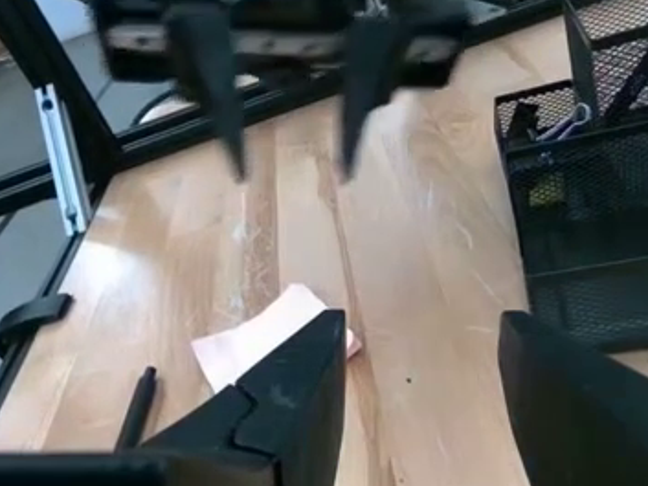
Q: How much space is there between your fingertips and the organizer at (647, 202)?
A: 26.0 cm
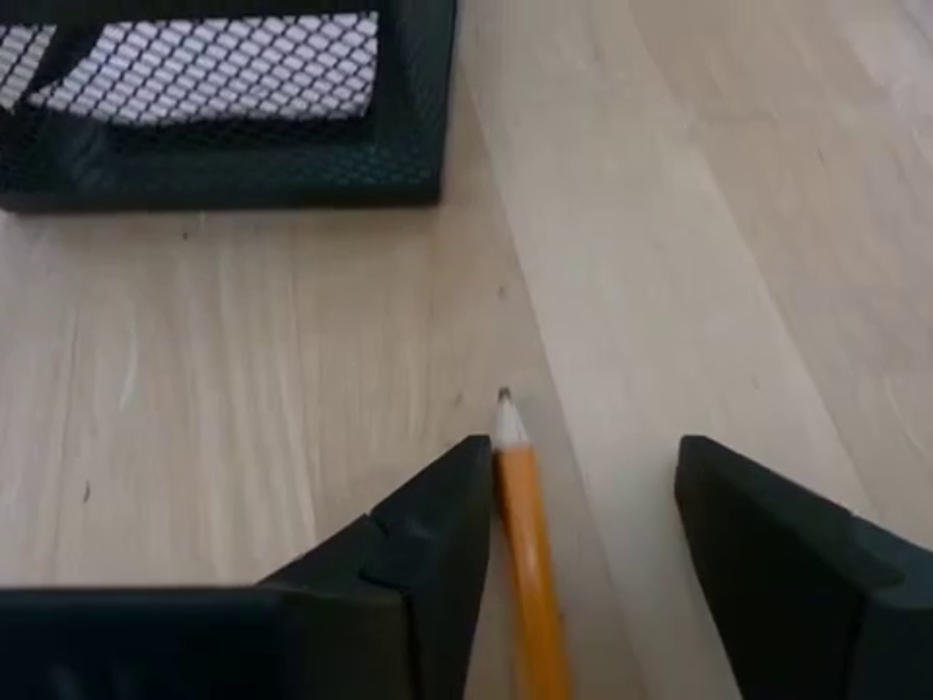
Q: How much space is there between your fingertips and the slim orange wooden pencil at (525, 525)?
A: 1.9 cm
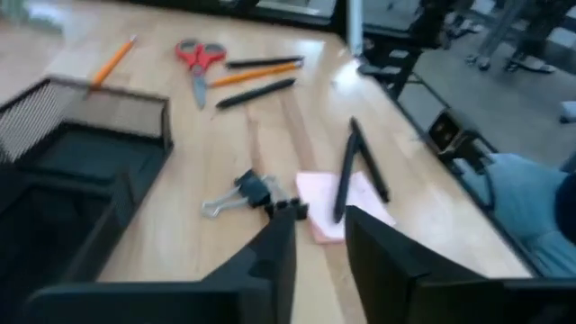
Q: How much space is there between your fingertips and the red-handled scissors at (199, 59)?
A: 37.2 cm
